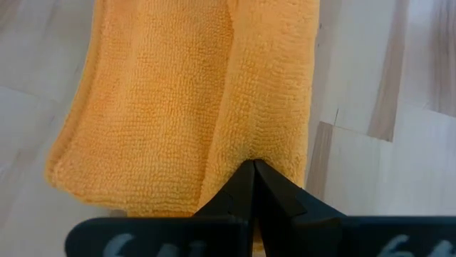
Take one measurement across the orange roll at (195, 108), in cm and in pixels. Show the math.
Physical size ≈ 12.3 cm
Edges: (71, 108), (309, 108)
Apparent size = 309 − 71 = 238 px
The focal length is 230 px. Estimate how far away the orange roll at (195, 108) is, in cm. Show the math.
Distance = focal length × physical size / apparent size = 230 × 12.3 / 238 = 11.9 cm
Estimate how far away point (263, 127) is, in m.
0.110
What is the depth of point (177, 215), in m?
0.111
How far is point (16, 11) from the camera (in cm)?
13.3
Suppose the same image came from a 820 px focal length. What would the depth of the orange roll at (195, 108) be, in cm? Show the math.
Distance = focal length × physical size / apparent size = 820 × 12.3 / 238 = 42.4 cm
